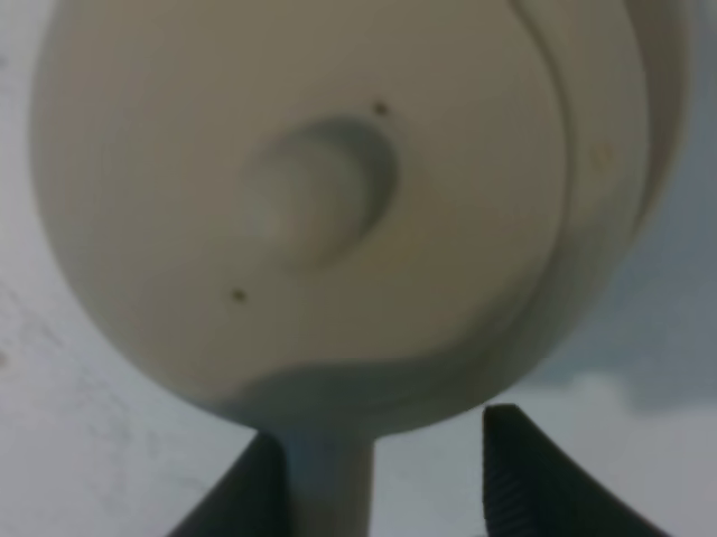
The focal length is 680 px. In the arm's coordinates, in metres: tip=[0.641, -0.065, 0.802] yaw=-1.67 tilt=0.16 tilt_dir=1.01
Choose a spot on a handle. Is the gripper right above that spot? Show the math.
Handle: at (327, 482)
Spot straight below the gripper: (375, 439)
Error right in the image ≈ -0.006 m
Error up in the image ≈ 0.001 m
Image right, in the arm's axes = (cos(yaw), sin(yaw)) = (cos(-1.67), sin(-1.67)) = (-0.099, -0.995)
Image up, in the arm's axes = (-sin(yaw), cos(yaw)) = (0.995, -0.099)
Move = error right × image right + error up × image up = -0.006 × (-0.099, -0.995) + 0.001 × (0.995, -0.099) = (0.002, 0.006) m
New position = tip + move = (0.641, -0.065) + (0.002, 0.006) = (0.643, -0.059) m
Distance to move = √(0.002² + 0.006²) = 0.006 m
Lined up (within 0.02 m)? 0.006 < 0.02, so yes
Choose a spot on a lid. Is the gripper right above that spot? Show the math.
Lid: at (315, 214)
Spot straight below the gripper: (375, 439)
Error right in the image ≈ -0.008 m
Error up in the image ≈ 0.043 m
Image right, in the arm's axes = (cos(yaw), sin(yaw)) = (cos(-1.67), sin(-1.67)) = (-0.099, -0.995)
Image up, in the arm's axes = (-sin(yaw), cos(yaw)) = (0.995, -0.099)
Move = error right × image right + error up × image up = -0.008 × (-0.099, -0.995) + 0.043 × (0.995, -0.099) = (0.044, 0.004) m
New position = tip + move = (0.641, -0.065) + (0.044, 0.004) = (0.685, -0.061) m
Distance to move = √(0.044² + 0.004²) = 0.044 m
Lined up (within 0.02 m)? 0.044 ≥ 0.02, so no
